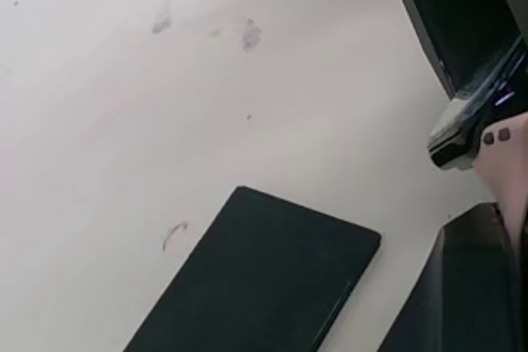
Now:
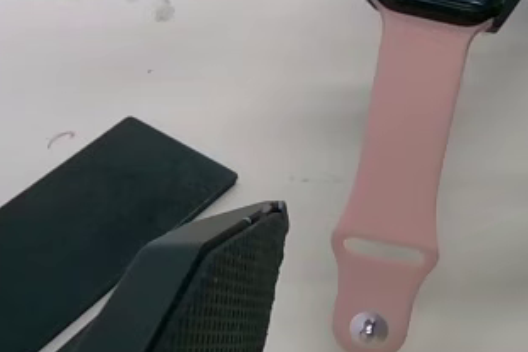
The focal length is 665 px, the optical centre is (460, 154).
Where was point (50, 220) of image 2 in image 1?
out of view
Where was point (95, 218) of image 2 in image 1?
[227, 339]
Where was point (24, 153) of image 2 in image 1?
[141, 265]
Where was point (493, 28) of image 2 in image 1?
moved
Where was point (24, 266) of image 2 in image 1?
out of view
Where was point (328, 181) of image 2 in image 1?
hidden
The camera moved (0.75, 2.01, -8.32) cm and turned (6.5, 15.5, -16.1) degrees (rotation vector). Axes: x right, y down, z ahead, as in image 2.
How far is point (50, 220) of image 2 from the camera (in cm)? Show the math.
Same point in image 1: out of view, so can't triangulate
Estimated depth ≈ 22.8 cm
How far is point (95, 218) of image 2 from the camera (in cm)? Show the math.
Same point in image 1: (227, 339)
Lens distortion: small
Corrected for the turn = (227, 339) rotated by (-6.5, -15.5, 16.1) degrees = (-81, 344)
Disparity in x = -81 - 95 = -176 px
Pixels from centre = -81 - 460 = -541 px
Depth = (focal length · move right - pixels from centre · move ahead) / disparity = (665 · 0.75 - (-541) · (-8.32)) / (-176) = (498.75 - 4501.12) / (-176) = -4002.37 / (-176) = 22.7 cm
